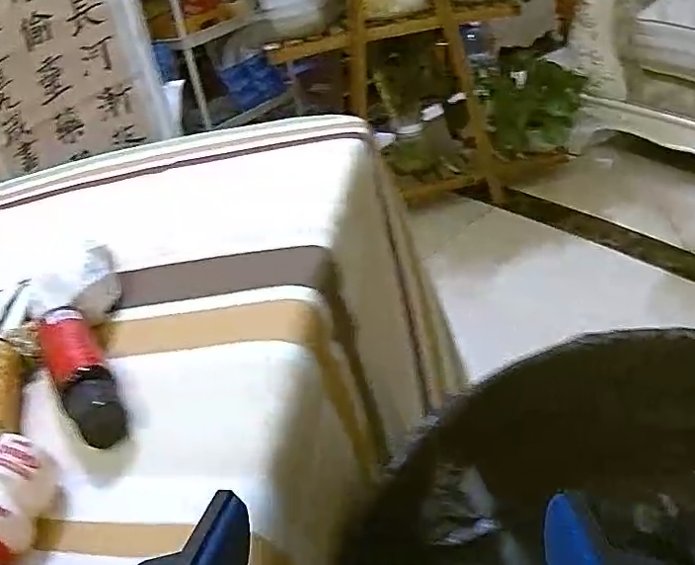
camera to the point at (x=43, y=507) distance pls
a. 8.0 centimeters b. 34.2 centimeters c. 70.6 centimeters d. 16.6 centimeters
d.

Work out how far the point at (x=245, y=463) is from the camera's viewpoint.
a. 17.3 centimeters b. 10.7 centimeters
a.

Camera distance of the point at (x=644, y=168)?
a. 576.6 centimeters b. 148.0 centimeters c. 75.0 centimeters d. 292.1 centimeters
b.

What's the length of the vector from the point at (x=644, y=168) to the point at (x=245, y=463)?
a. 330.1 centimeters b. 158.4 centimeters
b.

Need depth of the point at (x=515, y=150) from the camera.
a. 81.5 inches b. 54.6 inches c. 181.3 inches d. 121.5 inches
b.

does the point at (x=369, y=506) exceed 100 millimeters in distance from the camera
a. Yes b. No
a.

